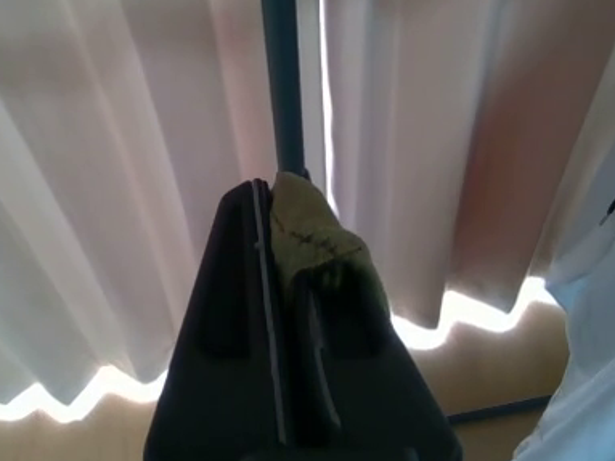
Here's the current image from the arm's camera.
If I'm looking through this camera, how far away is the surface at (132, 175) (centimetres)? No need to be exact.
64 centimetres

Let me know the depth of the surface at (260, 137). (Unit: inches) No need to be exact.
25 inches

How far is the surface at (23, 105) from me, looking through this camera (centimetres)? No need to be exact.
52 centimetres

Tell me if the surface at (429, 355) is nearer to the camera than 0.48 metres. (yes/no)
no

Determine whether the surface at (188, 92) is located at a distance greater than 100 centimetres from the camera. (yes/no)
no

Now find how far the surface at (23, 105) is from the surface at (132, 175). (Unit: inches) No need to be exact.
6 inches

